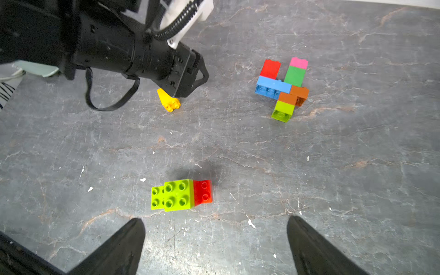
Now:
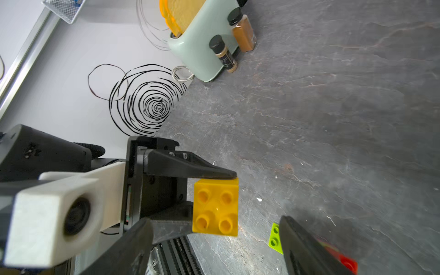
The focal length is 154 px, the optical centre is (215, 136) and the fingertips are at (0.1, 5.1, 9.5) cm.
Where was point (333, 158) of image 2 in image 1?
[190, 120]
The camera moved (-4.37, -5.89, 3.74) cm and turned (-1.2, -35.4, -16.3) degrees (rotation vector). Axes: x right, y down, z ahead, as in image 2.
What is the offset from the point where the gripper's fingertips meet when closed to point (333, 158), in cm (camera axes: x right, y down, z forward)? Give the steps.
In image 1: (190, 120)
Lens distortion: small
Without the rotation = (190, 120) rotated by (1.2, 35.4, 16.3) degrees = (296, 123)
Disparity in x = 296 - 333 = -37 px
Pixels from centre = 296 - 215 = 81 px
Depth = (focal length · move right - pixels from centre · move ahead) / disparity = (154 · (-4.37) - 81 · 3.74) / (-37) = (-672.98 - 302.94) / (-37) = -975.92 / (-37) = 26.4 cm
Right of the camera ≈ 20.3 cm
Down from the camera ≈ 3.4 cm
From the fingertips = (right, down, depth) - fingertips = (20.3, 3.4, 26.4) - (0.1, 5.1, 9.5) = (20.2, -1.7, 16.9) cm
Would closing now pinch that exact spot? no
